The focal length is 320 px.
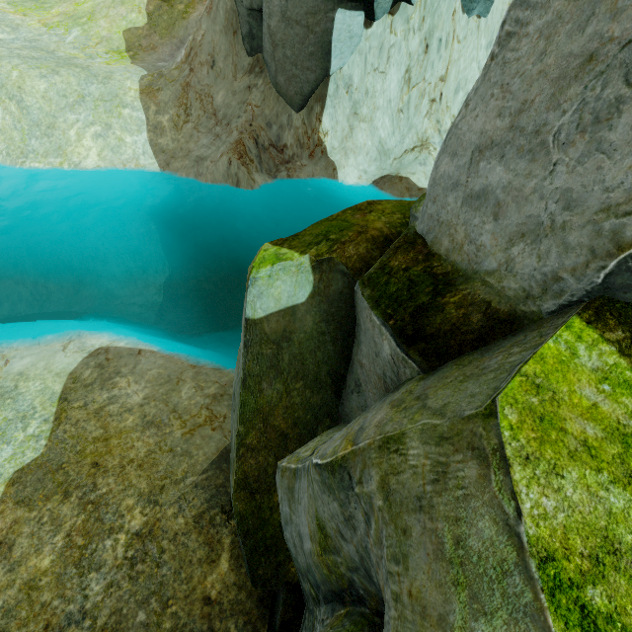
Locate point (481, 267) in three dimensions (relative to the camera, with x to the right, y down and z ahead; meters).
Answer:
(1.94, -0.57, 3.71)

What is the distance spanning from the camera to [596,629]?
1.43 m

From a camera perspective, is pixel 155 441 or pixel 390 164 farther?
pixel 390 164

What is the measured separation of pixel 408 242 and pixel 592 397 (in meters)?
3.55

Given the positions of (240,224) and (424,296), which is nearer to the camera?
(424,296)

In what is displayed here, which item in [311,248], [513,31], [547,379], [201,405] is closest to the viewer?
[547,379]

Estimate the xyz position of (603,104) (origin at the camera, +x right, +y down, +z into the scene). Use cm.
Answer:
(227, -167, 249)

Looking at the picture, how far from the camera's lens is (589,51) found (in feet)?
8.68

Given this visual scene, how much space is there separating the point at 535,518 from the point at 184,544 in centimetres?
786

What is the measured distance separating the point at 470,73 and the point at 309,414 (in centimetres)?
2169

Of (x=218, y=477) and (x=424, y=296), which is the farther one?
(x=218, y=477)

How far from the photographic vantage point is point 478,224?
383cm

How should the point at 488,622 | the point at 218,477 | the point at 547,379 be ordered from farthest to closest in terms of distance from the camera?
the point at 218,477, the point at 547,379, the point at 488,622

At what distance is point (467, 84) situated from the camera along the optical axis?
720 inches

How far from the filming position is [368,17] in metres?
16.6

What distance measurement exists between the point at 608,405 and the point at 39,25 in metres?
37.2

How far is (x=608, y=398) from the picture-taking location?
205cm

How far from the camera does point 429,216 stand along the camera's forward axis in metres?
4.95

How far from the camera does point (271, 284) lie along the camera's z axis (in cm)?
601

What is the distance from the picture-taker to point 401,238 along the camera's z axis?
542 centimetres

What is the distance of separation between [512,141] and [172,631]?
9749 millimetres

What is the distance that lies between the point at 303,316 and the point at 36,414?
838 cm

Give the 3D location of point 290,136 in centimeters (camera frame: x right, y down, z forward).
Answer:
(-150, -1066, 1880)
